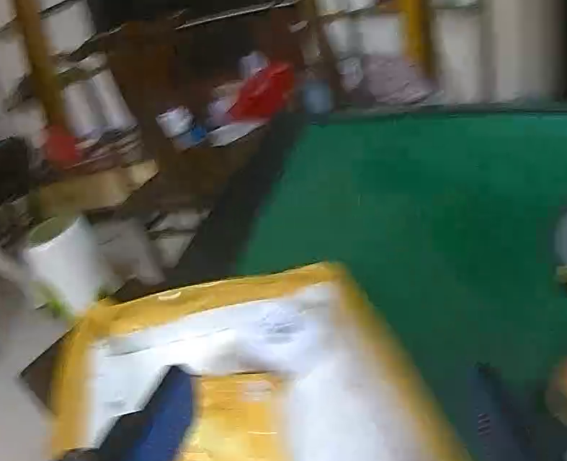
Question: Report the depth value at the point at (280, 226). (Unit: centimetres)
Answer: 45.6 centimetres

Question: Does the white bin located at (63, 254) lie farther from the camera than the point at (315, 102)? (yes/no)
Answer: No

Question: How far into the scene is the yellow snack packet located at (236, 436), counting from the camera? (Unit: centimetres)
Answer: 22.3 centimetres

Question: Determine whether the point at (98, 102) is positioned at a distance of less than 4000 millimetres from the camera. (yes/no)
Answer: Yes

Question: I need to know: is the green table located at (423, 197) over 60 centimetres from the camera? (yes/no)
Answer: No

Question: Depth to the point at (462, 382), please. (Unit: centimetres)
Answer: 24.9 centimetres

